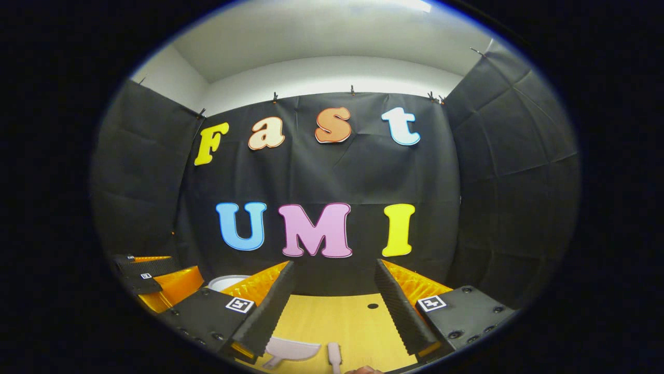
What distance is the spot at <233, 254> from the camera at (cm)? 65 cm
What distance is the spot at <397, 164> from the camera at (cm)? 62 cm
What distance is the spot at <238, 254> from the camera at (cm)? 65 cm
What distance is the spot at <324, 269> from the camera at (cm)? 63 cm
What distance is the spot at <239, 219> from the camera at (cm)? 65 cm
What distance is the spot at <359, 272> from the camera at (cm)? 62 cm
Taking 90 cm as the threshold, is the spot at <324, 314> beyond it from the camera? no
What's the 3D distance the spot at <324, 269> to the spot at <324, 314> (cm)? 23 cm
